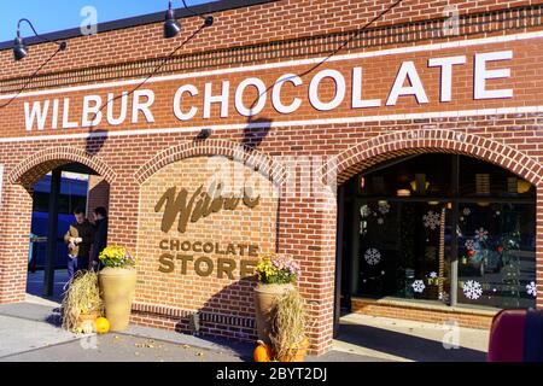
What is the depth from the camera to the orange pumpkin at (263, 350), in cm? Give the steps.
Opposite edges: (261, 340), (261, 362)
Actual size across the view ≈ 27.3 cm
Size in pixels = 362 - 340 = 22 px
Focal length ≈ 540 px
Depth = focal length * actual size / size in pixels = 540 * 27.3 / 22 = 670.1 cm
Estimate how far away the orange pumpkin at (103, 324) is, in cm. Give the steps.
Opposite edges: (102, 316), (102, 333)
Actual size across the view ≈ 26.0 cm
Size in pixels = 333 - 316 = 17 px
Depth = focal length * actual size / size in pixels = 540 * 26.0 / 17 = 825.9 cm
